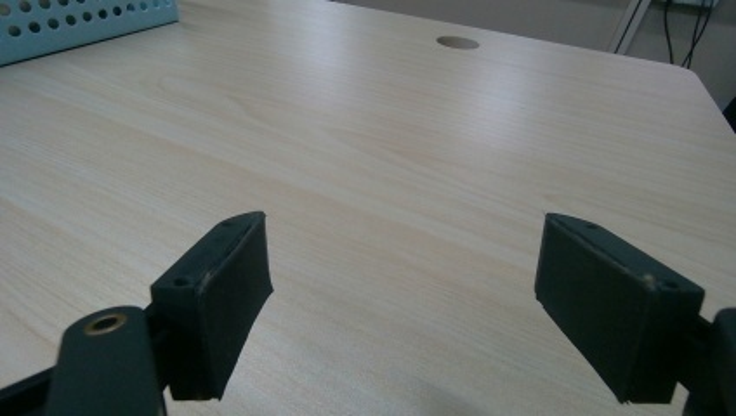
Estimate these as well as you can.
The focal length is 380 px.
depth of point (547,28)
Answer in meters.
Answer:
1.451 meters.
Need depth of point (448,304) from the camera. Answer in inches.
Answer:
6.0 inches.
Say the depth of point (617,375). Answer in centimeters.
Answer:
7.1 centimeters.
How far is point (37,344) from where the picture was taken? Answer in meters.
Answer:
0.129 meters.
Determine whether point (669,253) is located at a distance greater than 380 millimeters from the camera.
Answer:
No.
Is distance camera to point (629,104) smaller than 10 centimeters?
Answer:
No.
